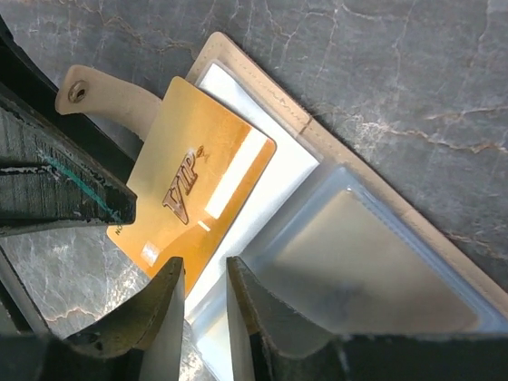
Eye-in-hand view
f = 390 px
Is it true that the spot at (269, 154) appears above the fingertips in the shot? yes
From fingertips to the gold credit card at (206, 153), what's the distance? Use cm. 4.5
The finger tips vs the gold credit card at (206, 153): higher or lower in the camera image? lower
